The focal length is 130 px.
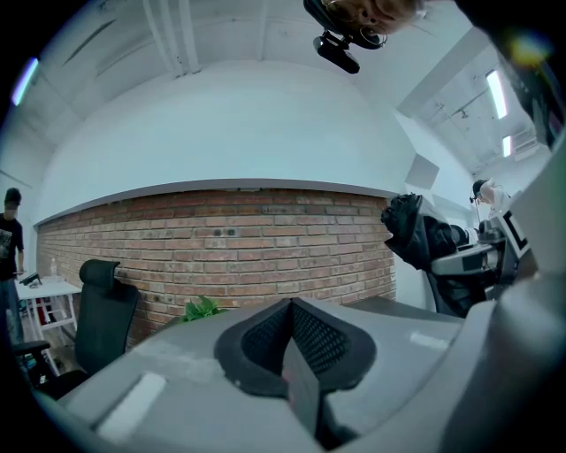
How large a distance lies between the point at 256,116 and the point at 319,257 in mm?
885

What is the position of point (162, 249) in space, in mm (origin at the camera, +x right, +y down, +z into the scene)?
(-652, 116, 556)

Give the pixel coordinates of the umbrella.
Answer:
[416,234]

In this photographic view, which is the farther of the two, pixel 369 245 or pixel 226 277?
pixel 369 245

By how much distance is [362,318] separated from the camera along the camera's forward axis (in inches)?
2.46

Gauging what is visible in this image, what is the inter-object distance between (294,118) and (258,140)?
0.296m

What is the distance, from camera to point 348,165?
666 millimetres

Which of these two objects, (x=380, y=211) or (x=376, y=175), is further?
(x=380, y=211)

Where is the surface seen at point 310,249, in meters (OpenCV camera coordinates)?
(0.136, 0.120, 0.689)

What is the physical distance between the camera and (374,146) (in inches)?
29.63

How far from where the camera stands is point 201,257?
0.590 meters

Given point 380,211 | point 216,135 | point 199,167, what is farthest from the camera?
point 380,211

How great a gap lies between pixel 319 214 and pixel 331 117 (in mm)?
696

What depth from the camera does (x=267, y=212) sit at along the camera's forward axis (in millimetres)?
688

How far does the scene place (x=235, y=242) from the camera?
63.4 cm

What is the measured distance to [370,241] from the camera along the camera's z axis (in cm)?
75.6

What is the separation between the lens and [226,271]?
60.0 cm

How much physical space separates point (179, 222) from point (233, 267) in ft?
1.238
